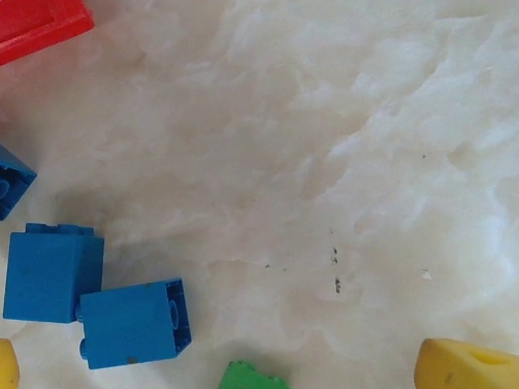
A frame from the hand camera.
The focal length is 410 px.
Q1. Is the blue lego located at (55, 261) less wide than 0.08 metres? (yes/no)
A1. Yes.

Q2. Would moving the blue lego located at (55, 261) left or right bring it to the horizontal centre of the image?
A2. Right.

